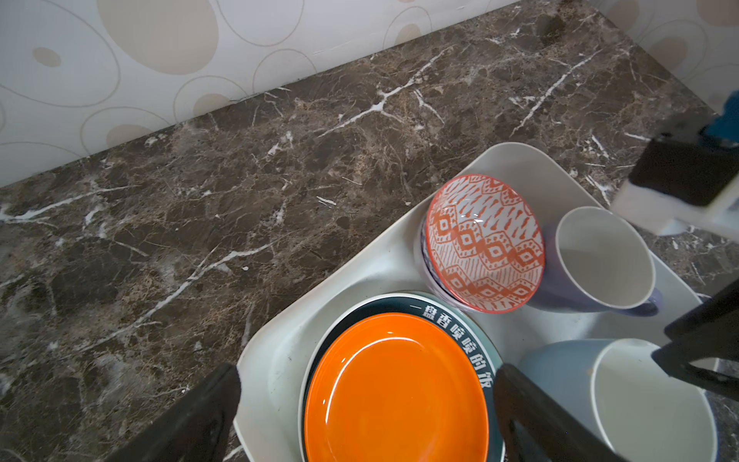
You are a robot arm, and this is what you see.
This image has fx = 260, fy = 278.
### The orange plate at x=395, y=392 from the red-patterned bowl at x=484, y=243, distance? Use mm. A rough figure will do.
162

### The point at x=242, y=339 from the point at x=71, y=230, distance? Use mm. A rough figure will do.
235

### The point at x=511, y=412 from the point at x=496, y=402, distance? Use mm. A rough figure will do.
12

### The point at x=375, y=308 from the point at x=293, y=288, distance? Use mm. A rough figure will do.
97

### Work out how far the red-patterned bowl at x=484, y=243 is from the camera's viewpoint. Use mm. A rough figure will do.
275

### What's the z-distance of the orange plate at x=395, y=392 from the camera? Use mm. A rough figure will do.
225

### If I'm looking through this camera, how far away is the point at x=496, y=402? Use mm. A rough figure will do.
95

